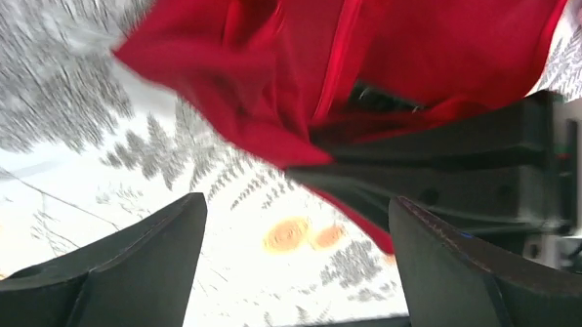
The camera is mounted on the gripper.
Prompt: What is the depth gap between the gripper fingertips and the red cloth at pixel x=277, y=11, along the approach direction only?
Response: 0.066 metres forward.

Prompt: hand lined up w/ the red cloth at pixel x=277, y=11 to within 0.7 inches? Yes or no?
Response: No.

